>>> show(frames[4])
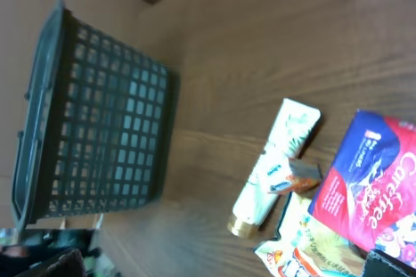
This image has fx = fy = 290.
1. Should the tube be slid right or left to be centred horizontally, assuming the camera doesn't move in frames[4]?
left
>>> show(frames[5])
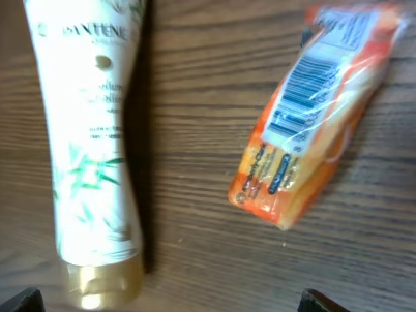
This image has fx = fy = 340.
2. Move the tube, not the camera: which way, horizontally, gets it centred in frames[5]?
right
